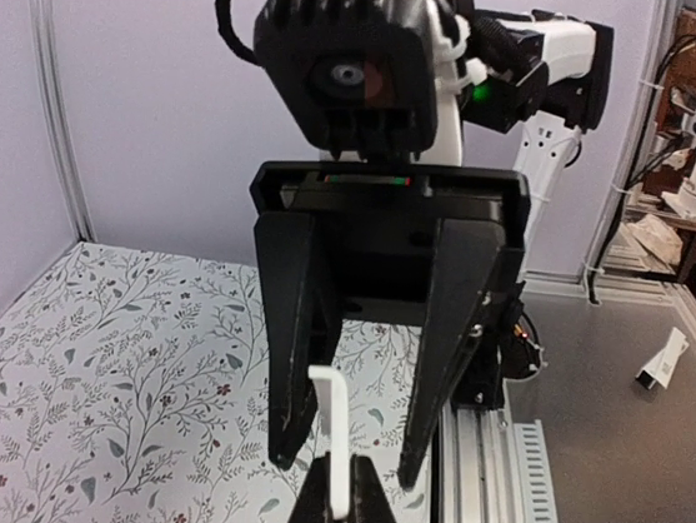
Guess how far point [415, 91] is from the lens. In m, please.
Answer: 0.087 metres.
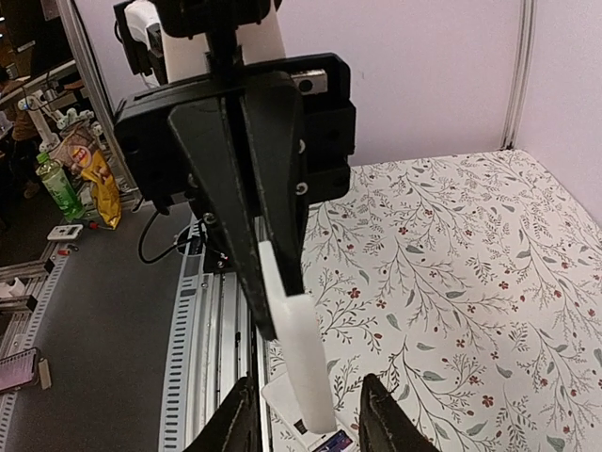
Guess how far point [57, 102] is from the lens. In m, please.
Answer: 0.658 metres.
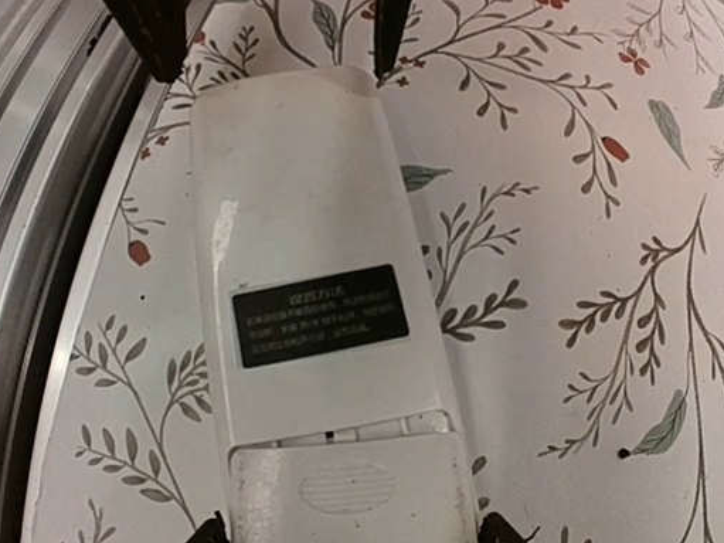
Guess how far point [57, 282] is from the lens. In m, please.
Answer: 0.133 metres.
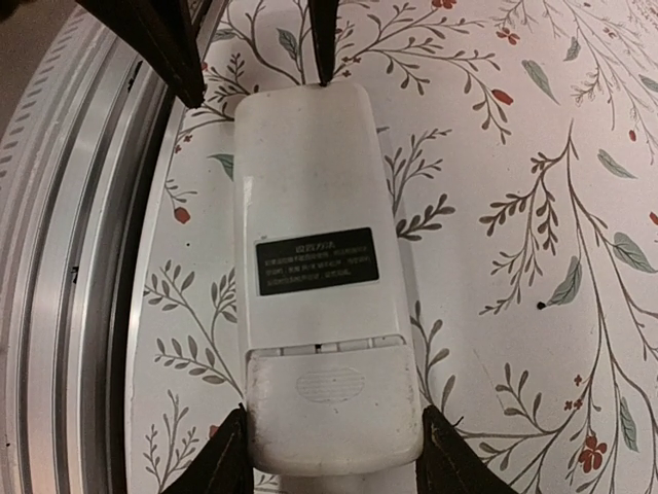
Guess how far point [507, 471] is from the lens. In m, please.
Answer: 0.098 metres.
